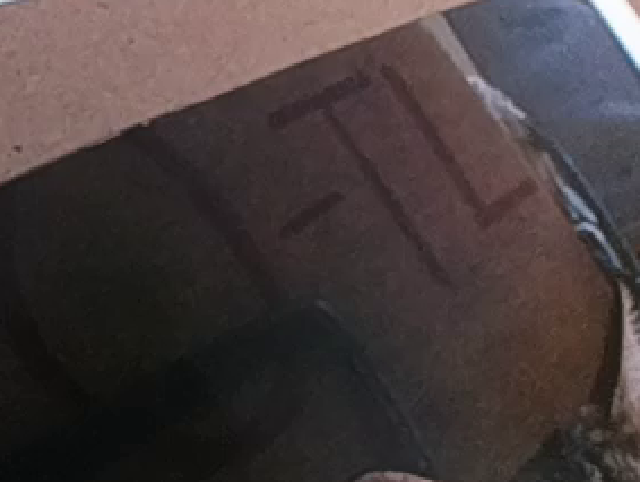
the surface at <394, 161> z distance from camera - 6.0 in
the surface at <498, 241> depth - 6.2 in
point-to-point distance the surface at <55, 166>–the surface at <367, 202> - 2.3 in
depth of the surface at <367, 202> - 5.7 in
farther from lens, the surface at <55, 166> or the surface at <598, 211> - The surface at <598, 211>
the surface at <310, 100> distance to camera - 5.9 in
